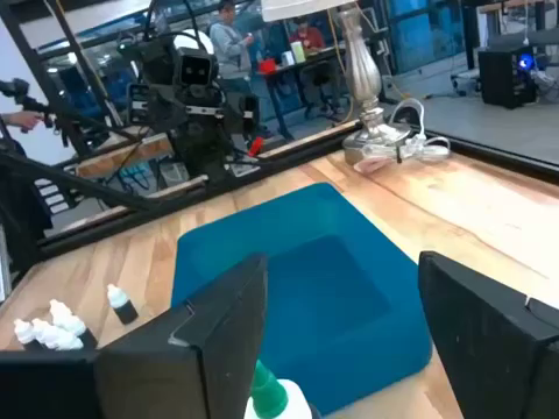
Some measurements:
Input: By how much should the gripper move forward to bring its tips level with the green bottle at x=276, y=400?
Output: 2.1 cm
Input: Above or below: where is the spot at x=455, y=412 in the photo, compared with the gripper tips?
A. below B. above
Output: A. below
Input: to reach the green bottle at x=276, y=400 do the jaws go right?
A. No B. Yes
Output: A. No
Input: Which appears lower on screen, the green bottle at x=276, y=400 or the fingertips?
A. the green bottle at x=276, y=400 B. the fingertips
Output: A. the green bottle at x=276, y=400
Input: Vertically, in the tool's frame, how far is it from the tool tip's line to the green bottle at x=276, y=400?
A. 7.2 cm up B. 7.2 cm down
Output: B. 7.2 cm down
